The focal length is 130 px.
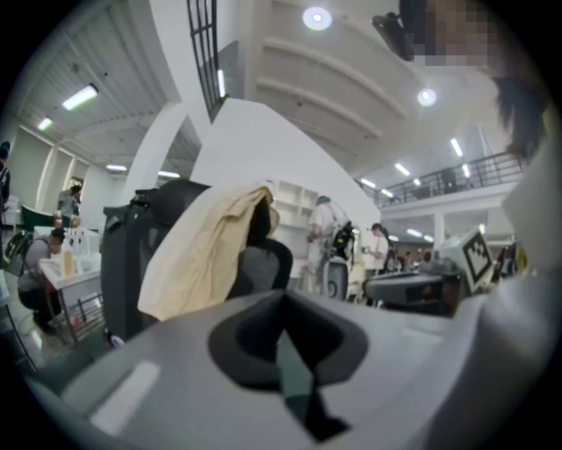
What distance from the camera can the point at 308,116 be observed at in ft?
16.06

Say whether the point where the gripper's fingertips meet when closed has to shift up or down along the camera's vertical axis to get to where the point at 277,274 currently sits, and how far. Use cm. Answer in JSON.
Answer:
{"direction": "down", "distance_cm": 9.7}

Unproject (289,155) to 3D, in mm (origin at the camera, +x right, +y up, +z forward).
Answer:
(128, 1326, 2345)

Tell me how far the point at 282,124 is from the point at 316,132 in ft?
14.66

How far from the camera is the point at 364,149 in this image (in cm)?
595.9

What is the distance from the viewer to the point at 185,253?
27.7cm

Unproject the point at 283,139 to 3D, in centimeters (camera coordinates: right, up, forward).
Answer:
(1.2, 168.3, 234.1)

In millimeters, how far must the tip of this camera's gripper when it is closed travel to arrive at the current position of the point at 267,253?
291

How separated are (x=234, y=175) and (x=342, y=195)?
6.989 feet

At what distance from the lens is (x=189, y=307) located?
0.26m

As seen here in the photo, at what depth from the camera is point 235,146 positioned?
2086 millimetres

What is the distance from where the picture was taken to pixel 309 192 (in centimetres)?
219.7

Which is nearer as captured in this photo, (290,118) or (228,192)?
(228,192)

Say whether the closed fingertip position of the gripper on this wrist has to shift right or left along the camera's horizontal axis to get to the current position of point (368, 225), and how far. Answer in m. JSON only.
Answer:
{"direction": "right", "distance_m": 2.004}

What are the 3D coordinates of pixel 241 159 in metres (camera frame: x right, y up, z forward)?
(-0.702, 1.128, 2.098)

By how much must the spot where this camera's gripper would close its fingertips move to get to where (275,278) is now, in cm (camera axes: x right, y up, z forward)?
(-3.0, -10.6, 26.8)

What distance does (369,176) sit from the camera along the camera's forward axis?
20.817 ft

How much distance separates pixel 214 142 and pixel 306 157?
1.74 meters

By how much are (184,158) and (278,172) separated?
8.863ft

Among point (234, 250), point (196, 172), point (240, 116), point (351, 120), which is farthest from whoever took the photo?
point (351, 120)

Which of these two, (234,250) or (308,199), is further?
(308,199)

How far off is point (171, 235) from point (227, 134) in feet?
8.44

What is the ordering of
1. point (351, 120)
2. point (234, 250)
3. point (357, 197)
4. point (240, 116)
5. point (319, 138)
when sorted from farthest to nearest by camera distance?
point (319, 138)
point (351, 120)
point (357, 197)
point (240, 116)
point (234, 250)

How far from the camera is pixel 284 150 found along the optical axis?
2329 mm

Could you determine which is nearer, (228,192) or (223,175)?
(228,192)

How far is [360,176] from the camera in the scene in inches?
254.88

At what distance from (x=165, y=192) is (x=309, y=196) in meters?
2.21
